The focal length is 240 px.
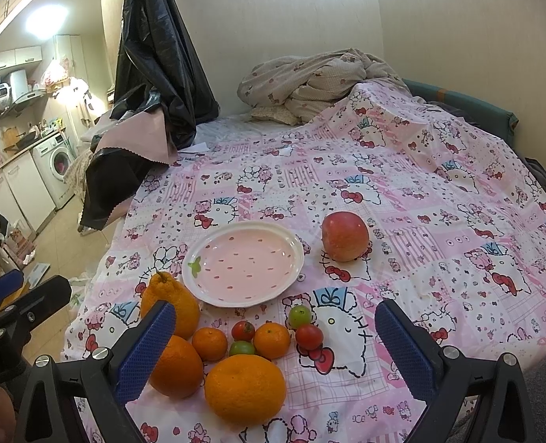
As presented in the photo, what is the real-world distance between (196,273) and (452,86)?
146.7 centimetres

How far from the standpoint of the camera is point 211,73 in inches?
57.45

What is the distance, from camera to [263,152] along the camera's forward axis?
822 millimetres

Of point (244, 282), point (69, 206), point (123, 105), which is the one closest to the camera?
point (244, 282)

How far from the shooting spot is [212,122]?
1464 millimetres

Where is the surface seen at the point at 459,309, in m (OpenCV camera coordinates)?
(0.260, 0.118, 0.247)

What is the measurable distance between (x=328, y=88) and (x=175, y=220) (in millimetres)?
814

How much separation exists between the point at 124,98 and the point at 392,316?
4.422 feet

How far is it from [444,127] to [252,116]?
1002 mm

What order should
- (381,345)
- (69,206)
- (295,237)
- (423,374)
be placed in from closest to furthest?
1. (423,374)
2. (381,345)
3. (295,237)
4. (69,206)

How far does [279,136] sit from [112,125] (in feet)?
2.48

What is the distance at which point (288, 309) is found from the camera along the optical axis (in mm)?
326

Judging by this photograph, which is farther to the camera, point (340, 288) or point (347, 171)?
point (347, 171)

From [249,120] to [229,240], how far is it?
3.525 ft

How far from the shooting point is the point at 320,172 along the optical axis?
631 mm

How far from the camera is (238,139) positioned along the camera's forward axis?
1027 mm

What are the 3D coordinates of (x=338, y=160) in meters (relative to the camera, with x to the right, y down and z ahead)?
(0.191, -0.178, 0.676)

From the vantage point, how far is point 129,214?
0.56 metres

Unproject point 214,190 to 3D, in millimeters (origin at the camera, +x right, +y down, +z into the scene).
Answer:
(-158, -83, 635)

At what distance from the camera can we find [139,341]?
0.242ft

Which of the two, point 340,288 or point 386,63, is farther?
point 386,63

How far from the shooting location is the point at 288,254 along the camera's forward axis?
408 mm

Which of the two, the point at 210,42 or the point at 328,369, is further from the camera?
the point at 210,42
